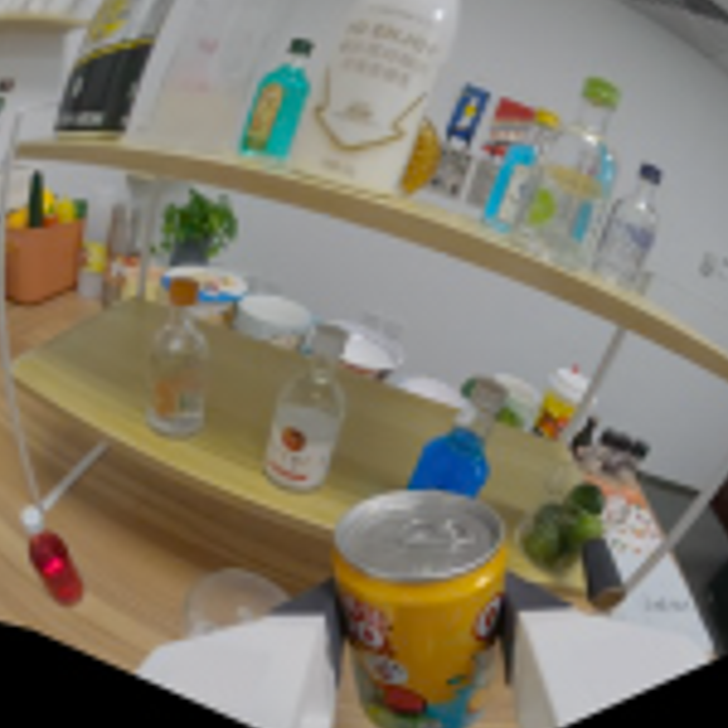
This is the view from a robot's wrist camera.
The large white bottle at <400, 50> and the two-tier wooden shelf at <594, 293> sit about 13 cm from each other.
Weighing the large white bottle at <400, 50> against the red label at <303, 429> for camera distance, the nearer is the large white bottle.
The yellow beverage can at <419, 613> and the red label at <303, 429> are 14 cm apart.
Between the two-tier wooden shelf at <594, 293> and the yellow beverage can at <419, 613>, the greater distance from the camera belongs to the two-tier wooden shelf.
Between the teal bottle at <279, 99> and the blue bottle at <448, 463>, the lens is nearest to the blue bottle.
The estimated distance from the blue bottle at <448, 463> to the teal bottle at <279, 99> is 26 cm.
